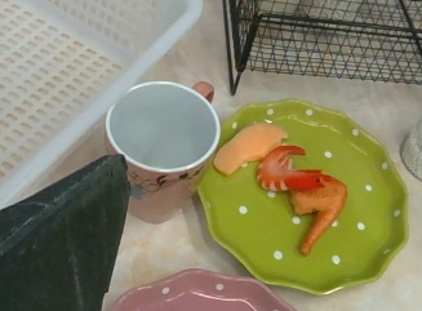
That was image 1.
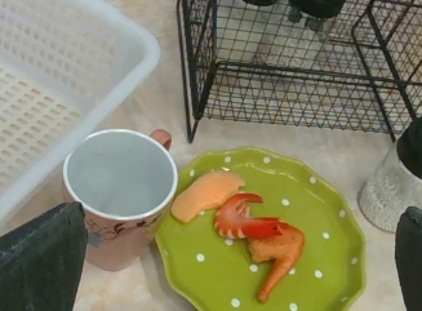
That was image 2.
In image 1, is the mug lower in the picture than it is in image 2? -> no
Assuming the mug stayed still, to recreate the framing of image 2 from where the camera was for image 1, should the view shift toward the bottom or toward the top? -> toward the top
